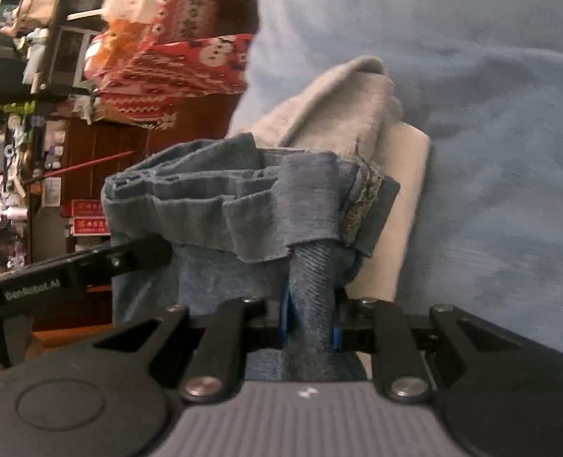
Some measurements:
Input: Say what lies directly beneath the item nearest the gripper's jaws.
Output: A beige, folded piece of fabric lies beneath the denim item.
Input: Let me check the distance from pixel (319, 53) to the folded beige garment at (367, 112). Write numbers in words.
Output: Eighteen centimetres
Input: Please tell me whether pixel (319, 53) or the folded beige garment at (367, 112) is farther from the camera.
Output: Pixel (319, 53)
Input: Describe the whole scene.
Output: A black gripper is at a piece of blue-grey denim with a waistband and belt loops, which rests over beige folded fabric. Blue fabric fills the right side. On the left, beyond the edge, there is a cluttered area with red patterned packaging and other small items.
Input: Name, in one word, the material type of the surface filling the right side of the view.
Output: Fabric
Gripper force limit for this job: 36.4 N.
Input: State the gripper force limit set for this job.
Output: The gripper force limit is 36.4 N.
